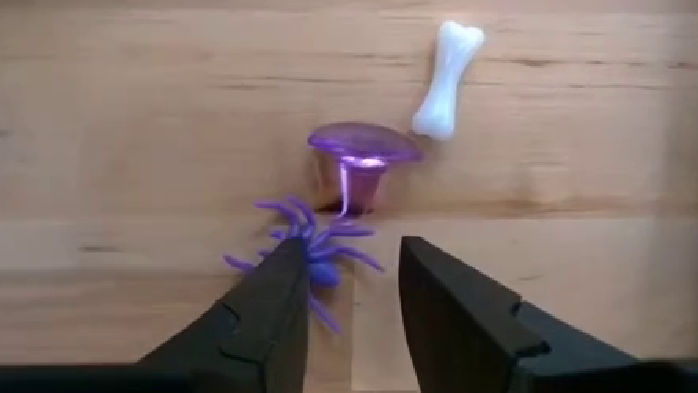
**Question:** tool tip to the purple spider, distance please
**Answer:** 1.2 cm

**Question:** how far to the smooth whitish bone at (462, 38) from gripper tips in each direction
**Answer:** Right: 2.1 cm, up: 4.4 cm, forward: 1.4 cm

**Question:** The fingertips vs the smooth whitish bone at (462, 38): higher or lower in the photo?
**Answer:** Lower

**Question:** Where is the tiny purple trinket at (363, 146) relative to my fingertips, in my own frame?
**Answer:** Right: 0.0 cm, up: 2.2 cm, forward: 0.6 cm

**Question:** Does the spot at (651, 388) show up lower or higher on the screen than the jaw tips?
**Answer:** Lower

